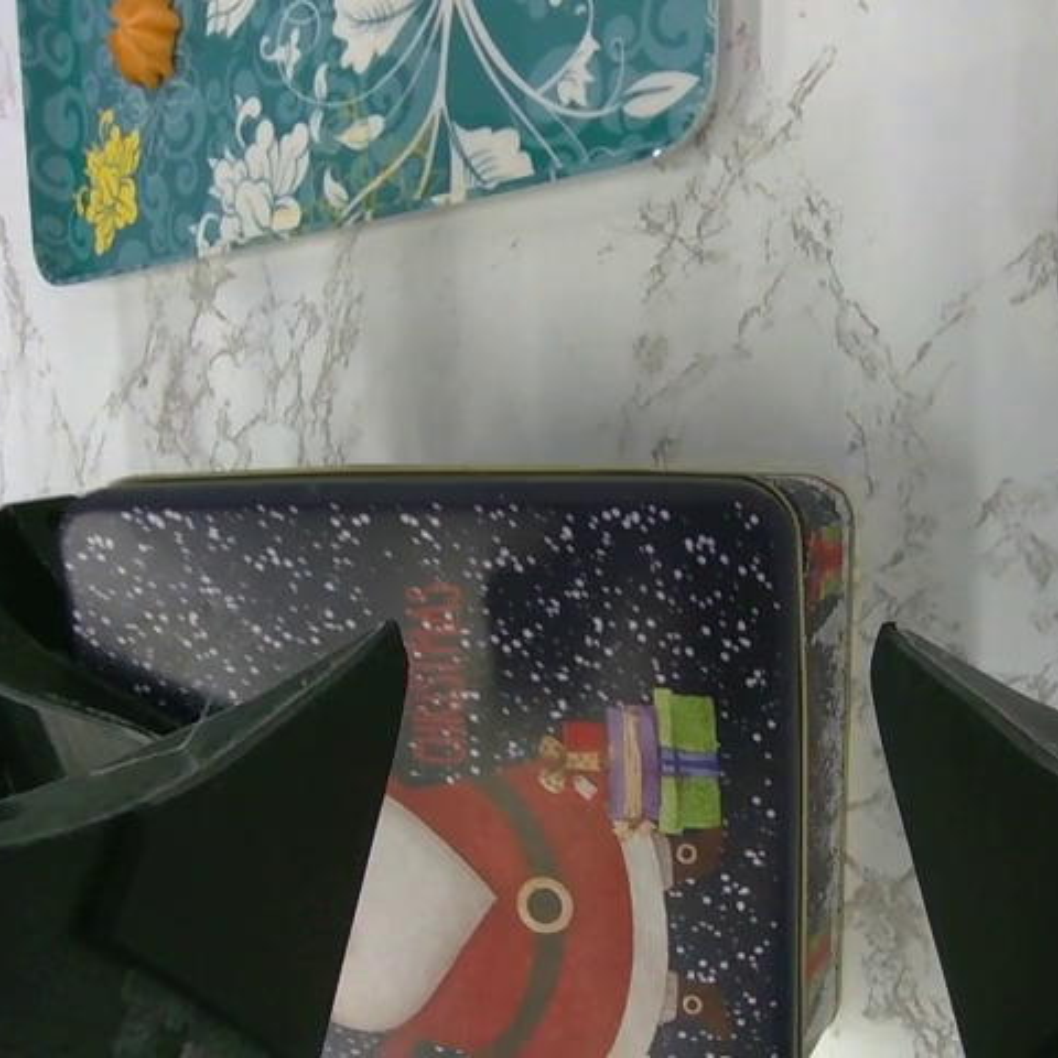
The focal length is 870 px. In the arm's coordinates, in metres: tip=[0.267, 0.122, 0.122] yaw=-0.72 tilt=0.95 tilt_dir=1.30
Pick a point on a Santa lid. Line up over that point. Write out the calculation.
Santa lid: pixel (422, 904)
Where the gripper would land: (704, 629)
Error right in the image ≈ -0.066 m
Error up in the image ≈ -0.067 m
Image right, in the arm's axes = (cos(yaw), sin(yaw)) = (cos(-0.72), sin(-0.72)) = (0.752, -0.659)
Image up, in the arm's axes = (-sin(yaw), cos(yaw)) = (0.659, 0.752)
Move = error right × image right + error up × image up = -0.066 × (0.752, -0.659) + (-0.067) × (0.659, 0.752) = (-0.094, -0.007) m
Target = tip + move = (0.267, 0.122) + (-0.094, -0.007) = (0.173, 0.115) m
Length of the move = √((-0.094)² + (-0.007)²) = 0.094 m
Lined up to begin with (within 0.02 m)? 0.094 ≥ 0.02, so no
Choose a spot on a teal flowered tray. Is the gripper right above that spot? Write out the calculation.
Teal flowered tray: pixel (309, 115)
Where the gripper would land: (704, 629)
Error right in the image ≈ -0.212 m
Error up in the image ≈ 0.176 m
Image right, in the arm's axes = (cos(yaw), sin(yaw)) = (cos(-0.72), sin(-0.72)) = (0.752, -0.659)
Image up, in the arm's axes = (-sin(yaw), cos(yaw)) = (0.659, 0.752)
Move = error right × image right + error up × image up = -0.212 × (0.752, -0.659) + 0.176 × (0.659, 0.752) = (-0.043, 0.272) m
Target = tip + move = (0.267, 0.122) + (-0.043, 0.272) = (0.224, 0.394) m
Length of the move = √((-0.043)² + 0.272²) = 0.275 m
Lined up (within 0.02 m)? 0.275 ≥ 0.02, so no
